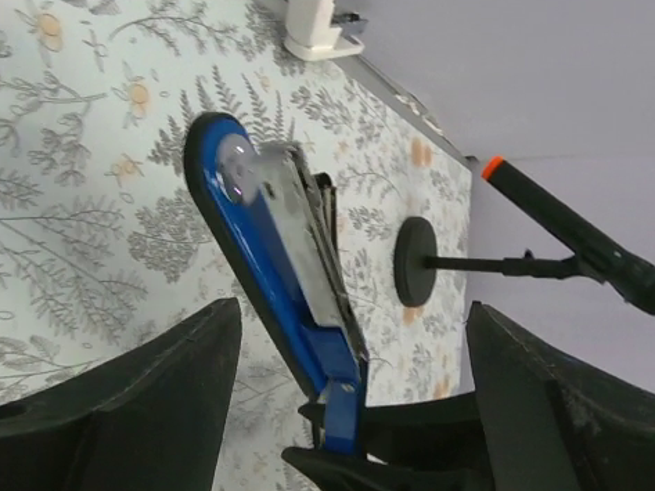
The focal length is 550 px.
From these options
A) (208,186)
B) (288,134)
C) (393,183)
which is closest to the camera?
(208,186)

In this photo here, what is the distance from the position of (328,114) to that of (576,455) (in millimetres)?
456

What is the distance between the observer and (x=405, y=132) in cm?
66.2

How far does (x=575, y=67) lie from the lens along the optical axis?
55.9 centimetres

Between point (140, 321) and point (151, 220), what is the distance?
2.37 inches

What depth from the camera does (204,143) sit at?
0.635ft

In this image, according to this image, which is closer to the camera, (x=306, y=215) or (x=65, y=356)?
(x=306, y=215)

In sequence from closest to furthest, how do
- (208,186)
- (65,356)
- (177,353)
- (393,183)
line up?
(177,353) → (208,186) → (65,356) → (393,183)

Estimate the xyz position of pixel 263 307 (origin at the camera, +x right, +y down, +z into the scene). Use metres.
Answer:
(-0.028, 0.027, 0.240)

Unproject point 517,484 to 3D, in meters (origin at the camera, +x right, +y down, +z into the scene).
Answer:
(0.037, 0.046, 0.102)

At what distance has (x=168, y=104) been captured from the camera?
1.114ft

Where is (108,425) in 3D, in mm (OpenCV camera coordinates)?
(-29, 24, 74)

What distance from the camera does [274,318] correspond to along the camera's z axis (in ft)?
0.799

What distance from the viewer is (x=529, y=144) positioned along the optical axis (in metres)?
0.842

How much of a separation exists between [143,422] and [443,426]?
0.905 ft

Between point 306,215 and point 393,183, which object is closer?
point 306,215

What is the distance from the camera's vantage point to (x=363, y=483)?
0.329 m

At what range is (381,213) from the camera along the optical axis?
0.606 m

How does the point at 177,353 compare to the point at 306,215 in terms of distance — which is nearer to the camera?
the point at 177,353

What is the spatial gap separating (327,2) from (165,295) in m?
0.239

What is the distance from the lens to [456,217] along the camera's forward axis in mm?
846

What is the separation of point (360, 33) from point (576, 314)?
0.582 metres

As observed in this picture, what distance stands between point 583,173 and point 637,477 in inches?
35.74
